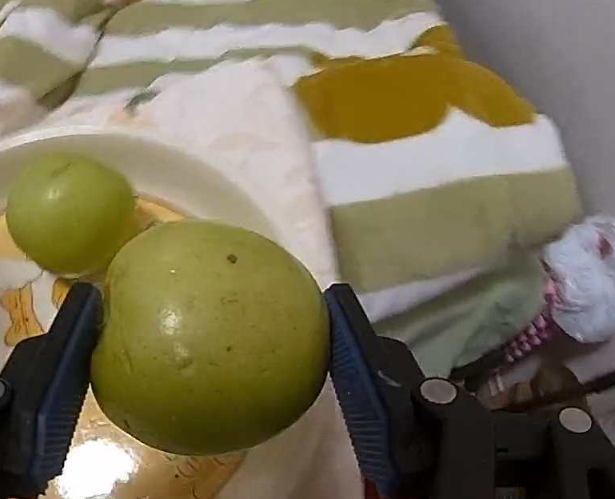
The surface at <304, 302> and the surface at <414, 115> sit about 13.1 in from each other.
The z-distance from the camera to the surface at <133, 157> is 8.1 in.
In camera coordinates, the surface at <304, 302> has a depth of 4.2 in.
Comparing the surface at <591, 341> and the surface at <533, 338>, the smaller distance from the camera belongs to the surface at <591, 341>.
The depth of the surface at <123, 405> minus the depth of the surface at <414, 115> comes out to -12.2 in.
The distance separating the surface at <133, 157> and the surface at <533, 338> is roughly 24.9 in.
